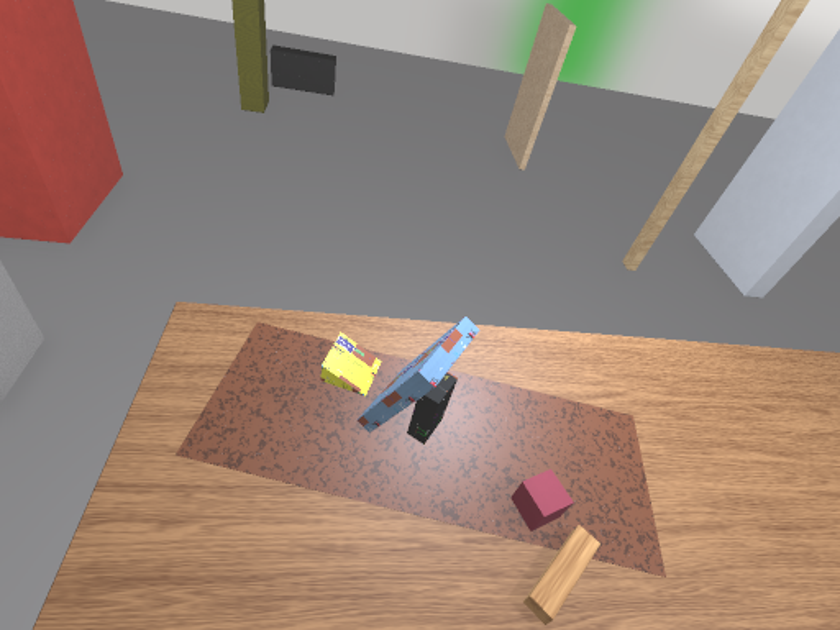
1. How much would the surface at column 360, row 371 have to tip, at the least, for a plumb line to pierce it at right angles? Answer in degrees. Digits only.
27
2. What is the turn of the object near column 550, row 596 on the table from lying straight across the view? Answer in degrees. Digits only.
46
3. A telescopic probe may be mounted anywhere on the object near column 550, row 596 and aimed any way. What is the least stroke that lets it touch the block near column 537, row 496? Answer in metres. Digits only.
0.023
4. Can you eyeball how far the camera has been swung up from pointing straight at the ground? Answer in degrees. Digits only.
47
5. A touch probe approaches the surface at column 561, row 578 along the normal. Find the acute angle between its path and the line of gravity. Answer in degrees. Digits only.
0
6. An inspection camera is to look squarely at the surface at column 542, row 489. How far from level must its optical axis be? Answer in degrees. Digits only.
90
